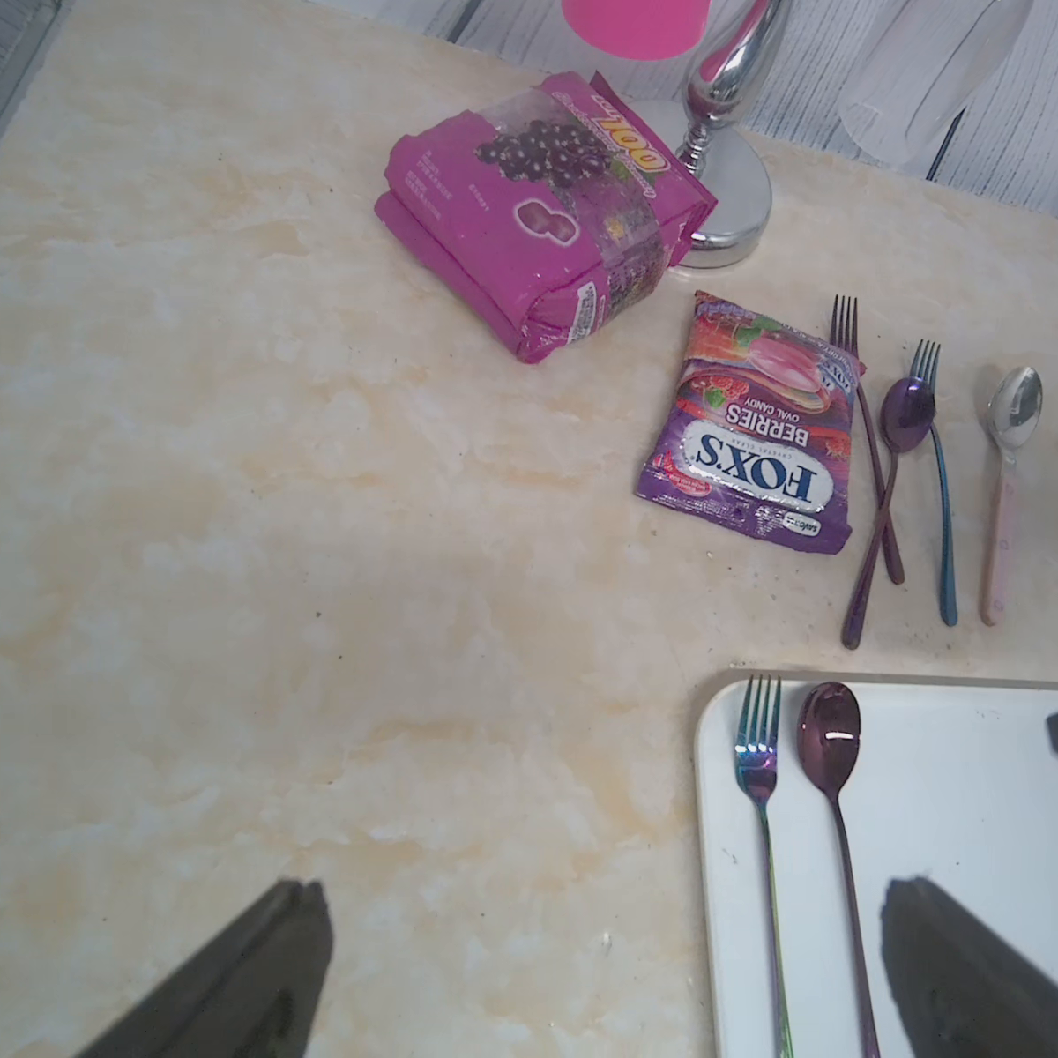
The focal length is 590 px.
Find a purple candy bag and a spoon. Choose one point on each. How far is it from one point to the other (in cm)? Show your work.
Purple candy bag: at (544, 204), depth ≈ 32.8 cm
Spoon: at (832, 707), depth ≈ 30.8 cm
Difference across the image ≈ 29.7 cm
Depth difference = 32.8 − 30.8 = 2.0 cm
Distance = √(difference across the image² + depth difference²) = √(29.7² + 2.0²) = 29.8 cm
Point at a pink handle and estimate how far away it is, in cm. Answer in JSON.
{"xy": [997, 575], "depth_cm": 39.6}
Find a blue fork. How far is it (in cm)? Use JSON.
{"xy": [762, 703], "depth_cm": 30.7}
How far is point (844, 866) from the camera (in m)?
0.300
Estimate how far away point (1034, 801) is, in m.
0.342
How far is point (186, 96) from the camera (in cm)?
37.4
